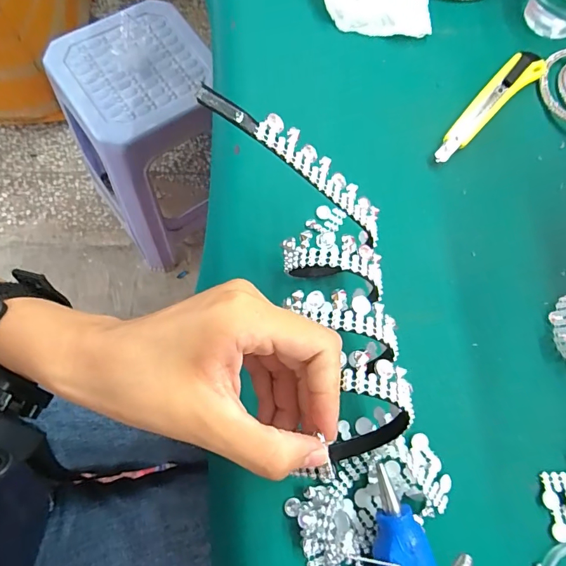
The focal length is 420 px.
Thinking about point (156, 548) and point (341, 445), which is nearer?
point (341, 445)

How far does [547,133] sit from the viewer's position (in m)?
0.325

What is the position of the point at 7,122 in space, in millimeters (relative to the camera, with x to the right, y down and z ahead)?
(-734, -429, 1123)

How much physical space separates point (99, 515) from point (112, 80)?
0.657 metres

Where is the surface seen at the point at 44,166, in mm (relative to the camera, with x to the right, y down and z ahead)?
(-633, -309, 1116)

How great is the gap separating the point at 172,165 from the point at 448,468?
1058mm

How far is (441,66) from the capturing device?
0.330 m

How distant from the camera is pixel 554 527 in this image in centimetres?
24.5

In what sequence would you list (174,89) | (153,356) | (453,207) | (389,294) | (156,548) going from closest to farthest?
(153,356)
(389,294)
(453,207)
(156,548)
(174,89)

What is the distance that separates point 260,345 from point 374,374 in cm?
6.6

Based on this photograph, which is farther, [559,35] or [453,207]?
[559,35]

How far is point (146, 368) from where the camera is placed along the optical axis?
16.8 cm

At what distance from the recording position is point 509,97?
32.6 cm

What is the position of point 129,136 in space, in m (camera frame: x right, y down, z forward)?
(-0.245, -0.234, 0.670)

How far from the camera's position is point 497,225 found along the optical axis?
301 millimetres

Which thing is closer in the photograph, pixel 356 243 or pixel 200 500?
pixel 356 243

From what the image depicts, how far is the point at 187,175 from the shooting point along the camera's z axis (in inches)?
44.57

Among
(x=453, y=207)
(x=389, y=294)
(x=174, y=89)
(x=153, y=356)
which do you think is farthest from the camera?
(x=174, y=89)

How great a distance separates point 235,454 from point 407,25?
1.130 ft

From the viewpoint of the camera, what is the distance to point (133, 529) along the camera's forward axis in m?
0.343

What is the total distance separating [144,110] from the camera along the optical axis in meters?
0.695

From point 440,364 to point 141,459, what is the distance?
0.866 feet

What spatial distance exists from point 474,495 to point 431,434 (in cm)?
4.2
